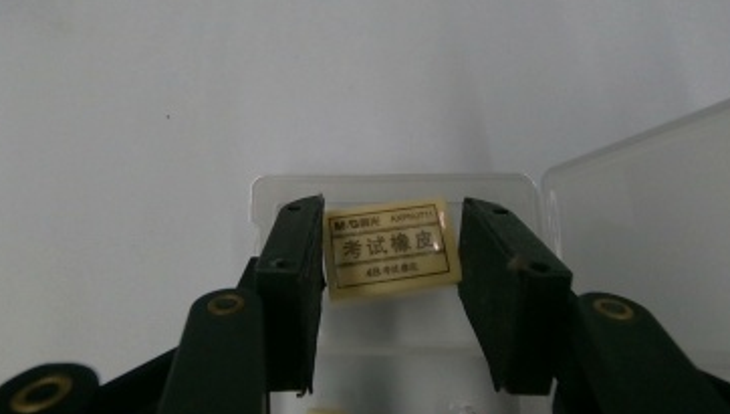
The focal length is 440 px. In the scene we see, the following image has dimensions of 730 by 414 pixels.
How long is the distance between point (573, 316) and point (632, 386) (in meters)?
0.02

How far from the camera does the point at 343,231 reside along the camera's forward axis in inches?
3.65

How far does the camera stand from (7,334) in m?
0.12

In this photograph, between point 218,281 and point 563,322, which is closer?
point 563,322

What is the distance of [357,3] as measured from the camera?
0.15 meters

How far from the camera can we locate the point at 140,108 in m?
0.14

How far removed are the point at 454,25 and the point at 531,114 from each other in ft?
0.13

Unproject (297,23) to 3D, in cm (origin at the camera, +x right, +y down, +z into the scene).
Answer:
(-2.3, -6.2, 14.6)

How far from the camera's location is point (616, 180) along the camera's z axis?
0.12 m

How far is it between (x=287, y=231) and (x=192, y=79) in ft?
0.28

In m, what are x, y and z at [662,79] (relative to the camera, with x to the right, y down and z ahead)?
(0.093, -0.040, 0.140)

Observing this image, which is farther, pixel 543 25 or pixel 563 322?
pixel 543 25

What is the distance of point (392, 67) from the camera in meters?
0.14

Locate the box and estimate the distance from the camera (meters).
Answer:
(396, 182), 0.132 meters

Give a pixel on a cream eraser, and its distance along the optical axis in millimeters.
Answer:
(390, 251), 91 millimeters

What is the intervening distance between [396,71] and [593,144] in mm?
65

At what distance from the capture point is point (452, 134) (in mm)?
135

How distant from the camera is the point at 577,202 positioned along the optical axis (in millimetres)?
129

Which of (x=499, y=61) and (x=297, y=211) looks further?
(x=499, y=61)
